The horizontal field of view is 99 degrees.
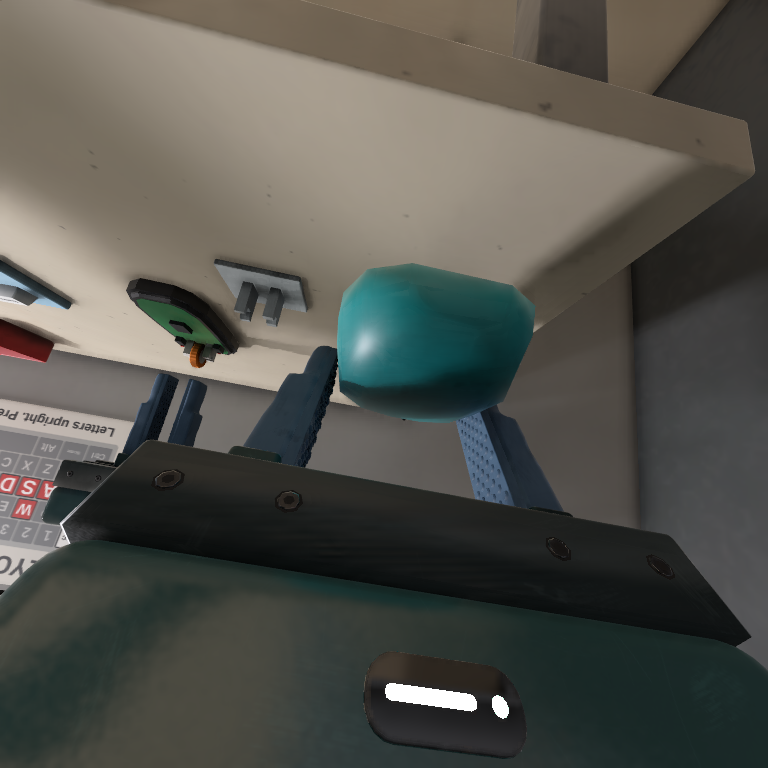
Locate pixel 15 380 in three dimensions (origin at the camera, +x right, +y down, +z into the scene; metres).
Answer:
(-0.575, -0.005, 0.509)

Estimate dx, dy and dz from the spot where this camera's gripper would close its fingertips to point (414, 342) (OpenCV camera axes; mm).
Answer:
(0, -8, -77)

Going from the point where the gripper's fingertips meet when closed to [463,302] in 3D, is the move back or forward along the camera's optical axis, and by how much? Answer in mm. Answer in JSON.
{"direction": "back", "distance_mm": 79}

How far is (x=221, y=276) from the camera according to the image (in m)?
0.208

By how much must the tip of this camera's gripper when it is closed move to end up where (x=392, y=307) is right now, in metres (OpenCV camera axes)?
(-0.005, -0.016, -0.078)

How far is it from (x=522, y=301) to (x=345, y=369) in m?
0.048

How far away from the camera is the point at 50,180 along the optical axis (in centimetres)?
15.0

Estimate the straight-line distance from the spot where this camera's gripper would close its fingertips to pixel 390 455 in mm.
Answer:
413

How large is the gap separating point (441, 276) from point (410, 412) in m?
0.046

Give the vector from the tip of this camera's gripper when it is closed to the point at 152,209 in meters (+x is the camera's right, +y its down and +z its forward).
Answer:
(-0.118, -0.082, 0.004)

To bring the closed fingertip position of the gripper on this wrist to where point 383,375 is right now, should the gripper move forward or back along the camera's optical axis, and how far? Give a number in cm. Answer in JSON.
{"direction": "back", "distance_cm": 6.8}

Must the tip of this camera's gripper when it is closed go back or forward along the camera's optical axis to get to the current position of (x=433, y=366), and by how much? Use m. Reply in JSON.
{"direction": "back", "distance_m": 0.074}

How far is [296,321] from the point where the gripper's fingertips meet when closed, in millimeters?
137

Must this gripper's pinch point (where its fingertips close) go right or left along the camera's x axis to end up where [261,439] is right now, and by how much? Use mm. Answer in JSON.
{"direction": "left", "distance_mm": 39}

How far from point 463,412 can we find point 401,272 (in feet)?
0.153

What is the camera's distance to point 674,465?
1.737 ft

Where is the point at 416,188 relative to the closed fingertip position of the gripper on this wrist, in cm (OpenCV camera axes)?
(0.5, -7.1, -3.2)

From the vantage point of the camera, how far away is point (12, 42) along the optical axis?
96mm

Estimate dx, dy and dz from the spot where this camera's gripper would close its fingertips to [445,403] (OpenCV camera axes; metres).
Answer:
(0.010, 0.007, -0.061)

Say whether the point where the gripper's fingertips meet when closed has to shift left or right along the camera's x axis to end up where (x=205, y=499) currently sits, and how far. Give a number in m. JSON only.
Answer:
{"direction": "left", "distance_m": 0.037}
